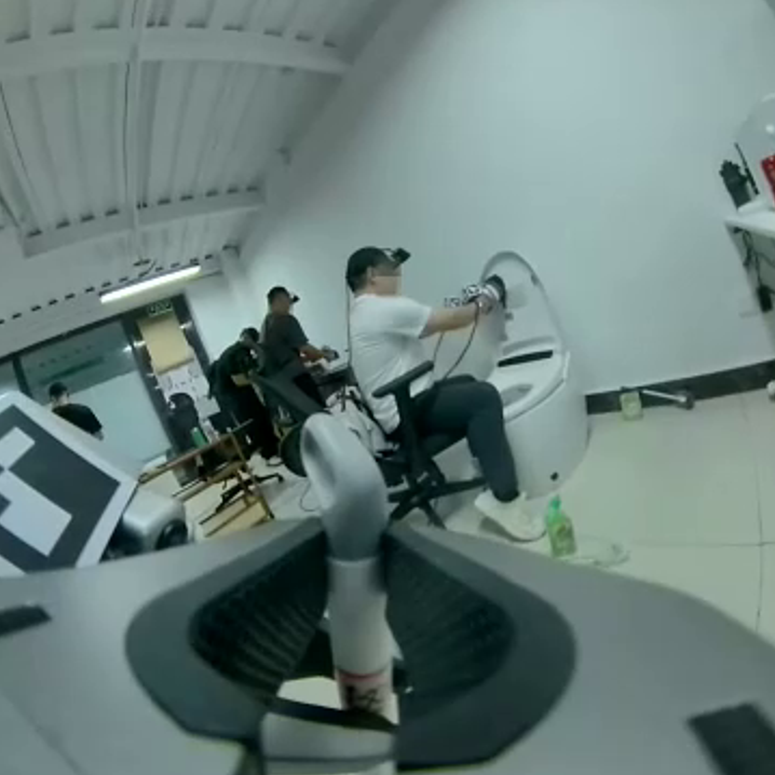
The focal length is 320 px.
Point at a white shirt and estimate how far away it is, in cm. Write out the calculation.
Position in the image: (385, 324)
Opposite edges: (380, 423), (392, 296)
Span in the image = √((392 - 380)² + (423 - 296)²) = 128 px
Actual span ≈ 49.1 cm
Depth = focal length × actual span / span in the image = 320 × 49.1 / 128 = 122.8 cm
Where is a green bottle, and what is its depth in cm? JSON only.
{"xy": [558, 521], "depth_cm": 83.5}
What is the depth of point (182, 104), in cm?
183.9
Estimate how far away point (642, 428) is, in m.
1.212
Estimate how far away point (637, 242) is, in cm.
114.1
